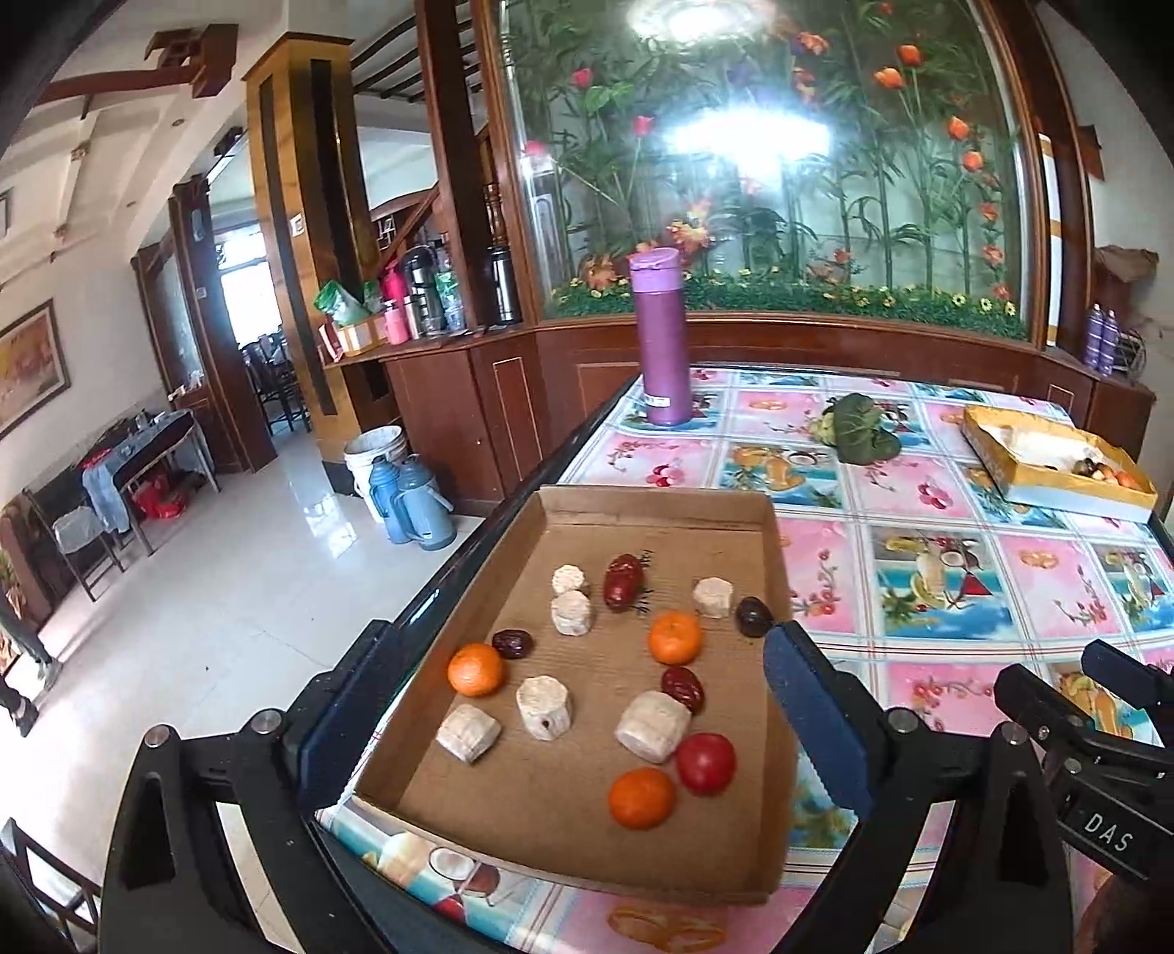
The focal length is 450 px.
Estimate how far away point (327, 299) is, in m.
1.558
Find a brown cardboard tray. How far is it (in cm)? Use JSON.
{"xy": [558, 514], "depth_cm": 41.9}
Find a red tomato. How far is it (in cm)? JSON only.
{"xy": [705, 764], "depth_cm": 18.2}
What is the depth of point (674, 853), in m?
0.163
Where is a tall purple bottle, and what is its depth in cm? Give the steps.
Position in the image: (662, 338)
Opposite edges: (638, 338), (686, 334)
Size in pixels = √((686 − 638)² + (338 − 334)²) = 48 px
Physical size ≈ 6.0 cm
Distance = focal length × physical size ÷ size in pixels = 450 × 6.0 ÷ 48 = 56.2 cm
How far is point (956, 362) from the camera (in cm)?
101.4
